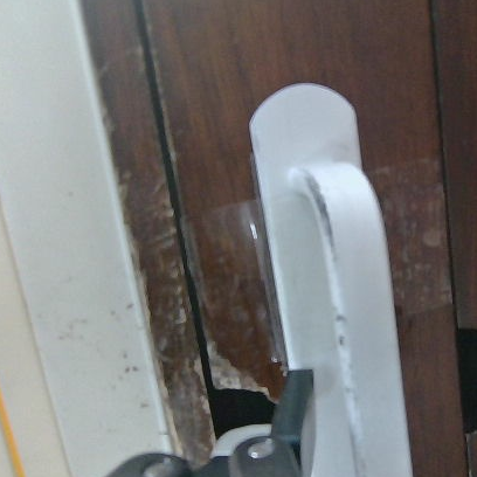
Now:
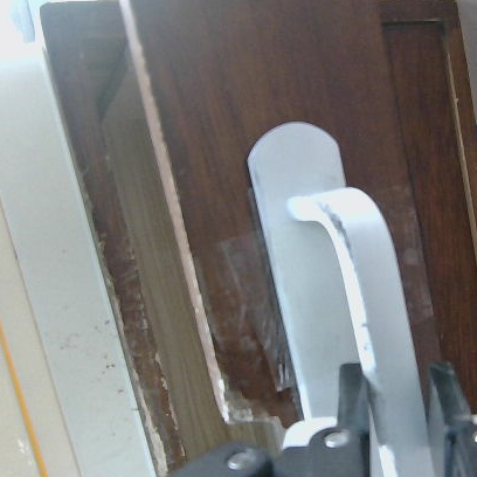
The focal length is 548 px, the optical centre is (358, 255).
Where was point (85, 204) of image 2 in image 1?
[104, 123]
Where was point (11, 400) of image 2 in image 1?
out of view
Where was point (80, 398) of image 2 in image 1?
[84, 411]
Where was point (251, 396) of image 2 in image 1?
moved
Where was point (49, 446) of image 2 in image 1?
[39, 472]
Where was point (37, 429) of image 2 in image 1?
[23, 449]
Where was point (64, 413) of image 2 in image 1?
[62, 430]
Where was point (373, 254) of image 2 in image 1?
moved
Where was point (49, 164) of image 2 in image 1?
[51, 54]
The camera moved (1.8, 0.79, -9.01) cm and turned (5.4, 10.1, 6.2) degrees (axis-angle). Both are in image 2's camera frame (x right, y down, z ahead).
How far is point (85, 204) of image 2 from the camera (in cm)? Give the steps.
Match in image 1: (104, 123)
Lens distortion: small
Corrected for the turn = (104, 123) rotated by (-5.4, -10.1, -6.2) degrees = (-31, 201)
Shift in x = -31 - 85 = -116 px
Pixels from centre = -31 - 358 = -389 px
Depth = (focal length * move right - pixels from centre * move ahead) / shift = (548 * 1.8 - (-389) * (-9.01)) / (-116) = (986.4 - 3504.89) / (-116) = -2518.49 / (-116) = 21.7 cm
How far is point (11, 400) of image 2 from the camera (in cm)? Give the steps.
Match in image 1: out of view, so can't triangulate
Estimated depth ≈ 21.0 cm
